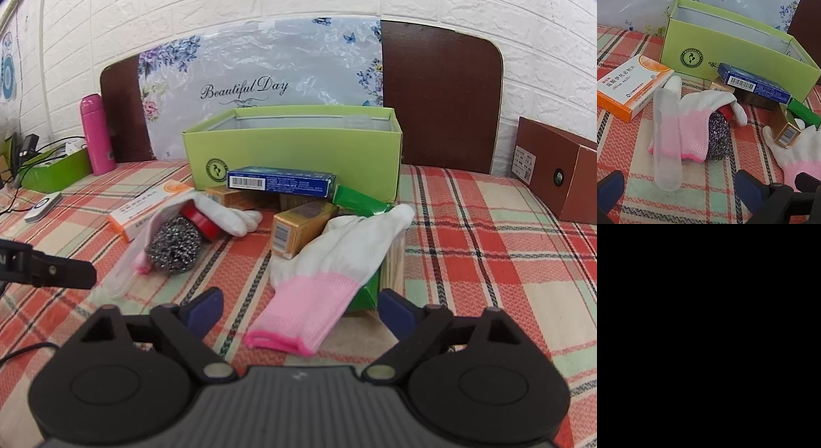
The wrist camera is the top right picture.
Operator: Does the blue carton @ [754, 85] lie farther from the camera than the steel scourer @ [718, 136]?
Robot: Yes
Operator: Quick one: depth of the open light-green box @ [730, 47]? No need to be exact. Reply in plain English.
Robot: The open light-green box @ [730, 47] appears at a camera distance of 33 cm.
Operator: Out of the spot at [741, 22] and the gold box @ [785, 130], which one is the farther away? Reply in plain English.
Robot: Comparing how far the spot at [741, 22] and the gold box @ [785, 130] are from the camera, the farther is the spot at [741, 22].
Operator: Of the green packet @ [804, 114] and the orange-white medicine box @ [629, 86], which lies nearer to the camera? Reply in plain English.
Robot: Between the green packet @ [804, 114] and the orange-white medicine box @ [629, 86], the one more in the foreground is the orange-white medicine box.
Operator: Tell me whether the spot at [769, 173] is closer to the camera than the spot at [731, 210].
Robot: No
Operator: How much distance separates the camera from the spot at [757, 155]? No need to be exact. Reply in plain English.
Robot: In this image, the depth of the spot at [757, 155] is roughly 28 cm.
